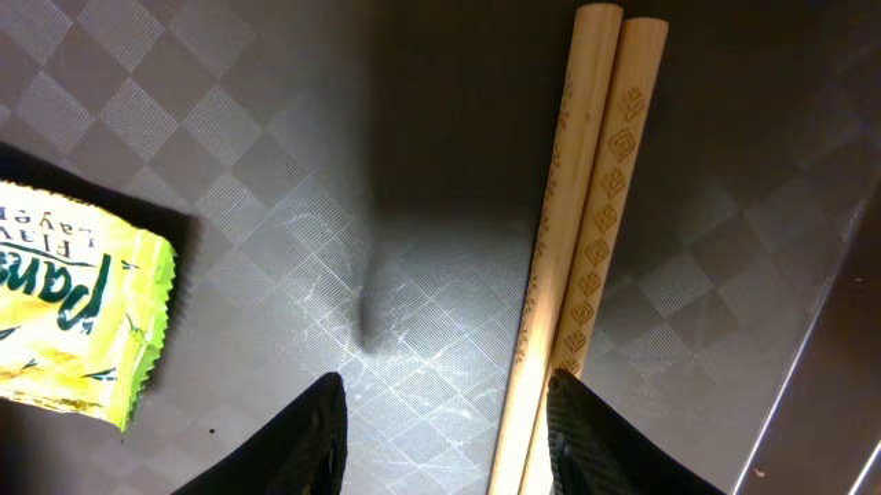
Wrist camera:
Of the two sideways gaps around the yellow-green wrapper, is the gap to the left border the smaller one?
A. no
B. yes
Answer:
B. yes
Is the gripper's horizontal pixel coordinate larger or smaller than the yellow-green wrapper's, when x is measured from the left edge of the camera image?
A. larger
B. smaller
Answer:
A. larger
